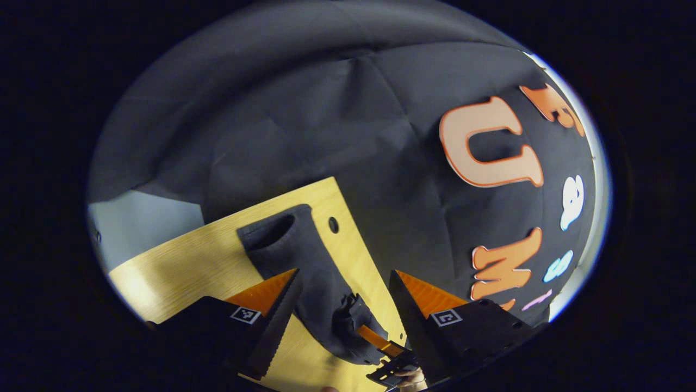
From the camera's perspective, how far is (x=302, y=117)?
1.639 feet

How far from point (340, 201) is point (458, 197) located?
41.0 cm

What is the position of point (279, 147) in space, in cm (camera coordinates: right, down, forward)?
(-23.8, -21.1, 55.9)

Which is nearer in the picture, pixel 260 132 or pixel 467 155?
pixel 467 155

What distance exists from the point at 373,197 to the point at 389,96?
381mm

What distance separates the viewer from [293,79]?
0.39 meters

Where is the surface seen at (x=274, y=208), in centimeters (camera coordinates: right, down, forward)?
(-15.1, 2.2, 34.1)

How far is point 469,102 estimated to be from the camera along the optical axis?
0.32m

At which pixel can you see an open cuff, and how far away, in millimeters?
[274, 228], 314 millimeters

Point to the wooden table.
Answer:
(190, 261)

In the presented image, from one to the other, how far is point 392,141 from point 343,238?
15.33 inches

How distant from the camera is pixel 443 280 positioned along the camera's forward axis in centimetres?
54.5

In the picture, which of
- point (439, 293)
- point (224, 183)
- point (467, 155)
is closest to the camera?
point (439, 293)

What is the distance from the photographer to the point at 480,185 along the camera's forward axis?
0.37 meters

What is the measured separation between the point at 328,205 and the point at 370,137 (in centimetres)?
28.7

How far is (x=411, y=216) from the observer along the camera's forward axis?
54.7 cm

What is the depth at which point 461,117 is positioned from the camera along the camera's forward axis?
357mm

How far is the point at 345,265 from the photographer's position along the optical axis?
1.668 ft

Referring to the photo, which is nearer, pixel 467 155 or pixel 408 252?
pixel 467 155

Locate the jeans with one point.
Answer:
[304,272]
